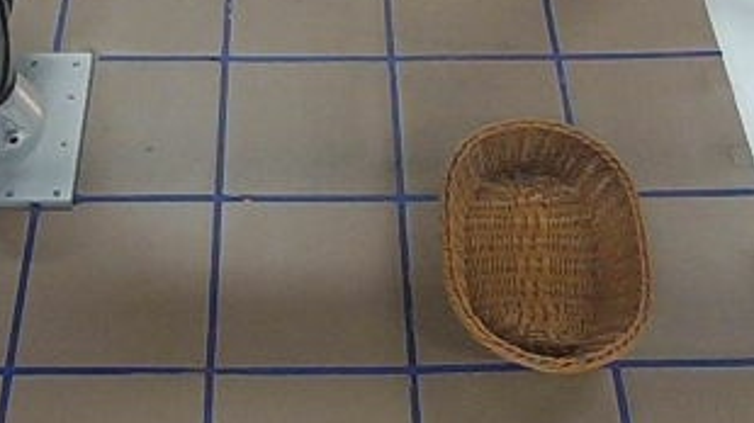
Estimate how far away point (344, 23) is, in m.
1.340
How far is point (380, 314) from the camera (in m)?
1.098
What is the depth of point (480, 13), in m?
1.346
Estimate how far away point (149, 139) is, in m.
1.231
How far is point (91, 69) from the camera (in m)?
1.286
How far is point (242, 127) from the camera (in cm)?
124.0
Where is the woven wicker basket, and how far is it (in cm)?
(546, 222), 114.1 cm
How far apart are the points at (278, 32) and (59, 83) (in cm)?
32.6
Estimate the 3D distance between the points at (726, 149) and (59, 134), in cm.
90.9
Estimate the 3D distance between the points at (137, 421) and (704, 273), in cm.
72.1
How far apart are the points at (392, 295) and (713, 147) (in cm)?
50.1
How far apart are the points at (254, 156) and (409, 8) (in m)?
0.354
